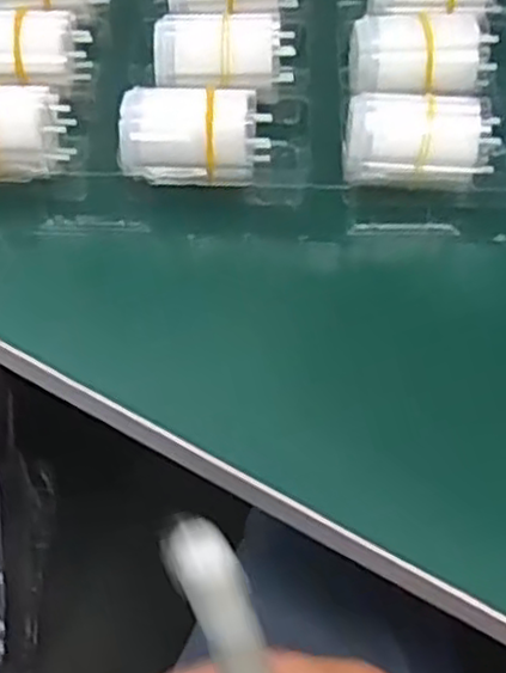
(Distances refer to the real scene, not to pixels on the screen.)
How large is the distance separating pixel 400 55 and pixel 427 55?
0.040ft

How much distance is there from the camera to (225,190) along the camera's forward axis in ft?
1.27

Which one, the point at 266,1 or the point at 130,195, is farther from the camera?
the point at 266,1

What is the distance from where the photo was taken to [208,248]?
0.40m

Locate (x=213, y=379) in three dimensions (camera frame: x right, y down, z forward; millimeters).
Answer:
(-21, 23, 434)

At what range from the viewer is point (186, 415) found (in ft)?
1.44

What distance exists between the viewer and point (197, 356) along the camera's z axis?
16.86 inches

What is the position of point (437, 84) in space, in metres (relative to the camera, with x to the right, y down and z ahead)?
(0.085, -0.116, 0.407)

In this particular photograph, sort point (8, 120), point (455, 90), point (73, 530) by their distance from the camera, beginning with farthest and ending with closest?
point (73, 530) → point (455, 90) → point (8, 120)

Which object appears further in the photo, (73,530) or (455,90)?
(73,530)

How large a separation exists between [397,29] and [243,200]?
0.342ft

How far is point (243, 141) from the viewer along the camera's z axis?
37.3 centimetres

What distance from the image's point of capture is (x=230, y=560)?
23.1cm

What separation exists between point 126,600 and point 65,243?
27.49 inches

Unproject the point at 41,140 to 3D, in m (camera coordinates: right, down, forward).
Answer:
(-0.093, -0.085, 0.370)

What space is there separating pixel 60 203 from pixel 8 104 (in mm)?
47

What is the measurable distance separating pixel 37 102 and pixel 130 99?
0.04 metres

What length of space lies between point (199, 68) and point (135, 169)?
6.1 centimetres

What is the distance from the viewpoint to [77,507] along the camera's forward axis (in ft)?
3.23

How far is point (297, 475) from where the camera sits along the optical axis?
46.6 centimetres

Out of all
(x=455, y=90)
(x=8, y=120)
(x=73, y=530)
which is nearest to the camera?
(x=8, y=120)

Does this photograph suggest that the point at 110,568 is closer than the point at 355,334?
No

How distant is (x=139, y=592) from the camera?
3.264 ft
